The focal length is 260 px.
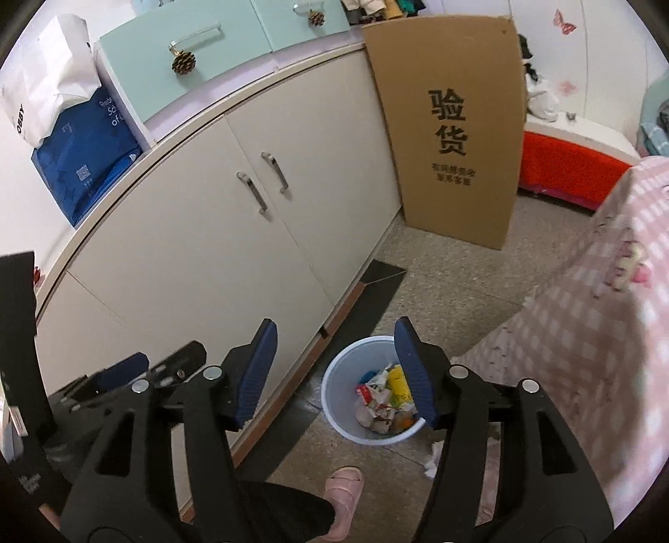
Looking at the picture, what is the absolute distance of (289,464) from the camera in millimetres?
606

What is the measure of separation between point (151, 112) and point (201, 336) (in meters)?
0.47

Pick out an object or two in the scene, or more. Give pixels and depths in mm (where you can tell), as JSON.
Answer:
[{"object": "yellow packet", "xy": [397, 382], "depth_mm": 603}, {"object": "pink checked cloth", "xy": [586, 326]}]

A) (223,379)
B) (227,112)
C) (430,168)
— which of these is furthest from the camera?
(430,168)

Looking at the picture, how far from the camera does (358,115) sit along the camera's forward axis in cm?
67.1

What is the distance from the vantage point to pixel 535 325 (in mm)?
178

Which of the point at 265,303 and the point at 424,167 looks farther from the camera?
the point at 424,167

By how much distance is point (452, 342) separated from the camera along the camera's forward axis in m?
0.72

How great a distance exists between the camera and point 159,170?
32.3 centimetres

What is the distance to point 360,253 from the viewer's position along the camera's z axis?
89.9 centimetres

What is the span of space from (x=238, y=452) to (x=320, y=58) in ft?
3.88

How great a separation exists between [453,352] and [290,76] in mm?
868

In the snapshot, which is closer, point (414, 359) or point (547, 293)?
point (414, 359)

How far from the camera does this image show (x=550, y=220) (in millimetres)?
847

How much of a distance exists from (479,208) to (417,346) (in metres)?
0.88

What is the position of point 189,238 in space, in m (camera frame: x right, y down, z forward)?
(-0.257, -0.033, 0.402)

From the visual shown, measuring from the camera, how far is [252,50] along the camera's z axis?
0.44 meters

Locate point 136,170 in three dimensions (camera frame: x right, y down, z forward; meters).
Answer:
(-0.302, -0.132, 0.288)
